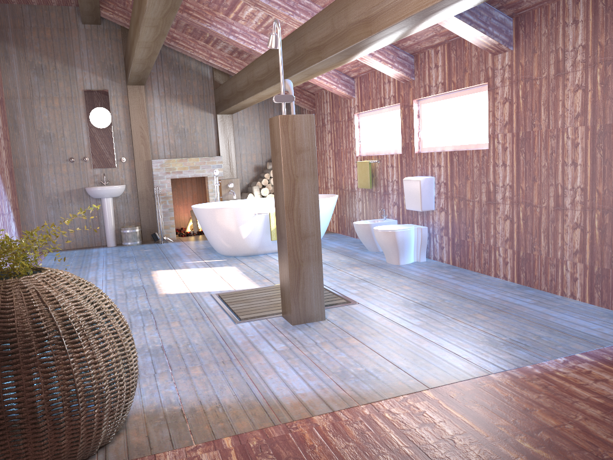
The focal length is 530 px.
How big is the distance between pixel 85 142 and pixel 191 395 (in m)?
6.51

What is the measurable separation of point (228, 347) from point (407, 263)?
9.08 ft

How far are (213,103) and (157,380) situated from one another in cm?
657

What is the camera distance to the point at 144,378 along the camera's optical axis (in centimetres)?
300

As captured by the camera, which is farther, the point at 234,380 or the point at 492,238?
the point at 492,238

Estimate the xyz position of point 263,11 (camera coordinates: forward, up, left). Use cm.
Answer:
(537, 221, 43)

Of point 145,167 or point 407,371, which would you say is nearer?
point 407,371

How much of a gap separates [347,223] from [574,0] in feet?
15.1

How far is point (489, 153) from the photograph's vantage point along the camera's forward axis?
4757 millimetres

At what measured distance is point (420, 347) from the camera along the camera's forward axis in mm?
3231

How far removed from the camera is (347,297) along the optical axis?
4424 mm

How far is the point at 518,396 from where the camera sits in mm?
2519

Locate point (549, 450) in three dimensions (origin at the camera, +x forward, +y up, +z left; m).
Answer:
(2.06, -0.85, -0.94)

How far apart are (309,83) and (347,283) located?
422 cm

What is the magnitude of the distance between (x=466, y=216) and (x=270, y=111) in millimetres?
4926

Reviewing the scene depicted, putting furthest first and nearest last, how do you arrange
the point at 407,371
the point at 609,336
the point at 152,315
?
the point at 152,315 → the point at 609,336 → the point at 407,371

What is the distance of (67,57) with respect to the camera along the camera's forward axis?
7.98m

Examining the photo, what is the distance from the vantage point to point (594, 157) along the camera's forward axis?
3.73 metres

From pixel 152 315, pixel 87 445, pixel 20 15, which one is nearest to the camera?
pixel 87 445

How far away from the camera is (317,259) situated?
380 centimetres

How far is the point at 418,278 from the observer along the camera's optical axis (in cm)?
500

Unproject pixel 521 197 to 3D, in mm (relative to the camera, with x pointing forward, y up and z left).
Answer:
(4436, 273, -1793)

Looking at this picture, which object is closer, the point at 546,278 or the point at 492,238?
the point at 546,278
